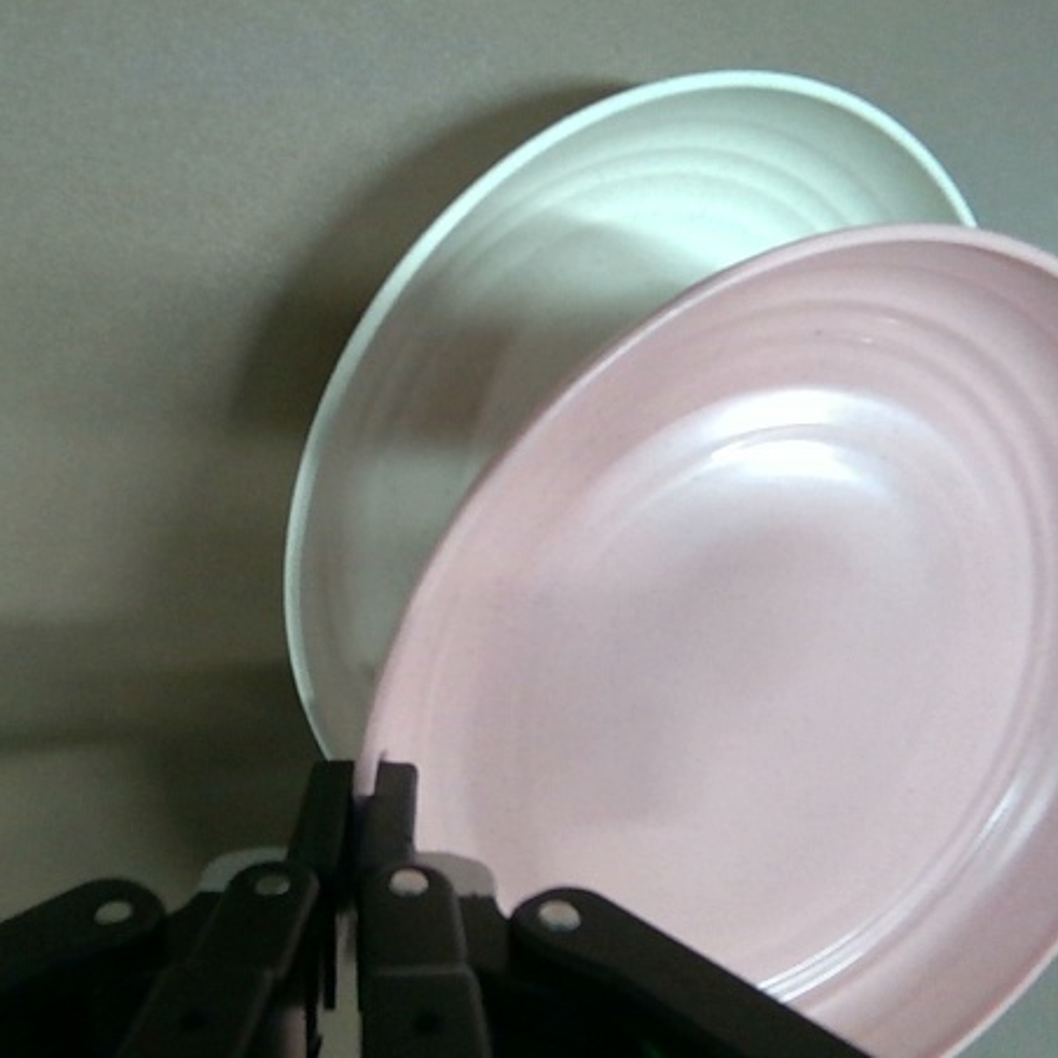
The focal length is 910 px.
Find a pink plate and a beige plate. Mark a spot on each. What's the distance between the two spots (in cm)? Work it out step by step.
Pink plate: pixel (787, 635), depth ≈ 19.2 cm
Beige plate: pixel (459, 354), depth ≈ 18.8 cm
Offset in the image plane ≈ 9.1 cm
Depth offset = 19.2 - 18.8 = 0.4 cm
Distance = √(offset in the image plane² + depth offset²) = √(9.1² + 0.4²) = 9.1 cm
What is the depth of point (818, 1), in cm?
20.3
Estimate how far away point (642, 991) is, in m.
0.10
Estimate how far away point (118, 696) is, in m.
0.19
